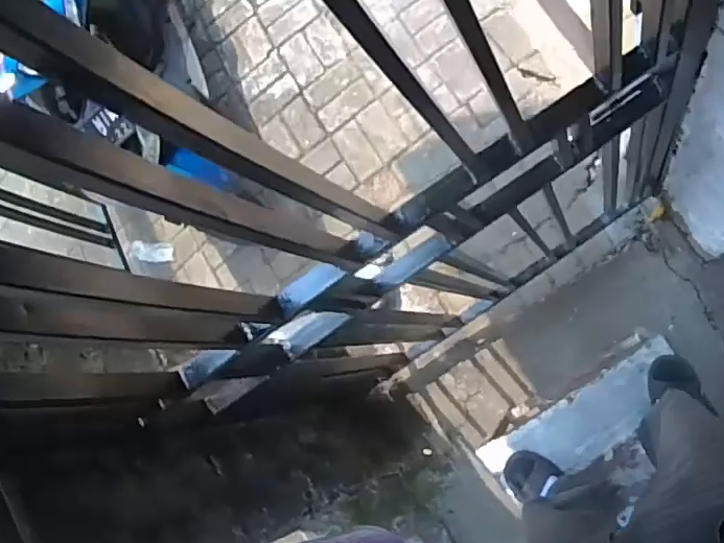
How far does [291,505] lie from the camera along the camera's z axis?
1.313 metres

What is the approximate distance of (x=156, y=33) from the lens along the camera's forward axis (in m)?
2.109

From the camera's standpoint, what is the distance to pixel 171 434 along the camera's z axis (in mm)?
1116

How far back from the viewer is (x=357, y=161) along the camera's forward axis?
215.4 centimetres

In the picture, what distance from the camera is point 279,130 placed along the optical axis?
228.1 centimetres

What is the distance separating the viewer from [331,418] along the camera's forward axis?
1.772 meters

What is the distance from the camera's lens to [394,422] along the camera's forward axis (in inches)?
84.54
